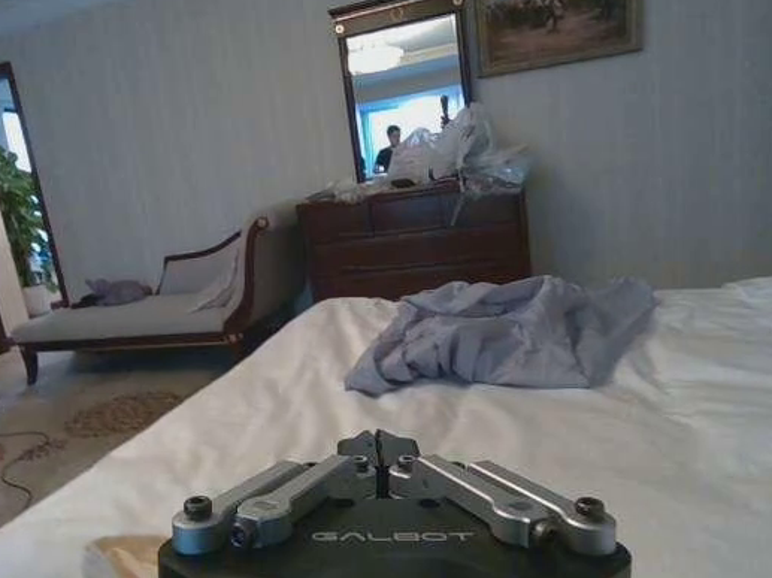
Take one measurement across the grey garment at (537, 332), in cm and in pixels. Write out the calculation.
Actual size ≈ 49.4 cm
Endpoints: (378, 338), (640, 329)
Size in pixels = sqrt((640 - 378)^2 + (338 - 329)^2) = 262 px
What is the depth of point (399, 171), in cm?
304.9
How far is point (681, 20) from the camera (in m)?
2.811
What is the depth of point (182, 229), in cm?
390.7
